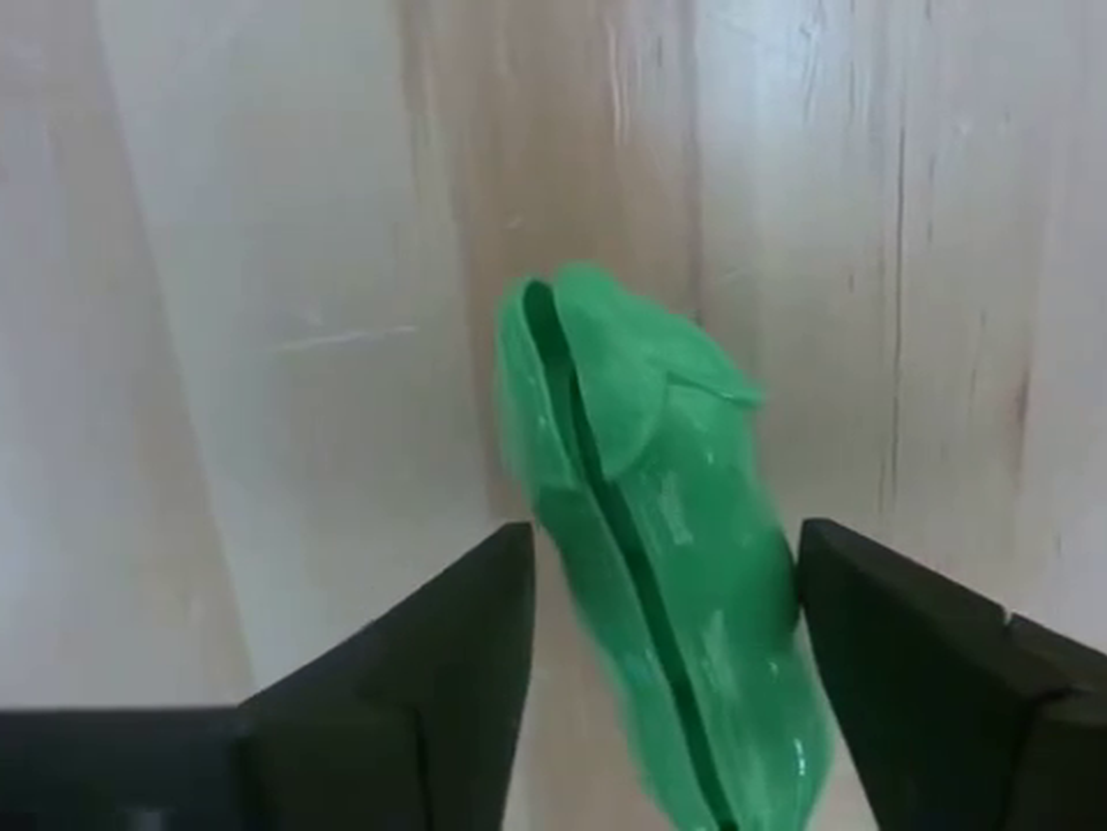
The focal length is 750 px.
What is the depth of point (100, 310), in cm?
11.0
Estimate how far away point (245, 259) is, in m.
0.11
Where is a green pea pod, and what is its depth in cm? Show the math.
Position in the image: (628, 400)
Edges: (566, 571), (778, 528)
Size in the image = sqrt((778 - 566)^2 + (571 - 528)^2) = 216 px
True size: about 2.8 cm
Depth = focal length * true size / size in the image = 750 * 2.8 / 216 = 9.7 cm
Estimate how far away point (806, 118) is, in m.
0.11
